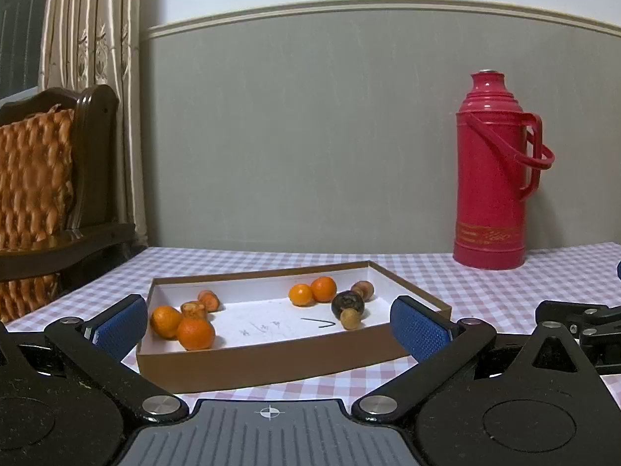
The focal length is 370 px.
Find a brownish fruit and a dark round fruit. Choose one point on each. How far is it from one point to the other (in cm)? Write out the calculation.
Brownish fruit: at (208, 299), depth: about 47.9 cm
Dark round fruit: at (348, 299), depth: about 45.2 cm
Difference across the image: about 18.1 cm
Depth difference = 47.9 - 45.2 = 2.7 cm
Straight-line distance = sqrt(difference across the image^2 + depth difference^2) = sqrt(18.1^2 + 2.7^2) = 18.3 cm
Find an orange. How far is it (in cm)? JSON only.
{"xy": [194, 333], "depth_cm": 37.0}
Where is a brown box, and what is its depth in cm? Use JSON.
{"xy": [255, 303], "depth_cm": 50.7}
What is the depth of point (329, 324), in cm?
44.1
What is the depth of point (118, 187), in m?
0.839
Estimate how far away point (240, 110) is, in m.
0.814
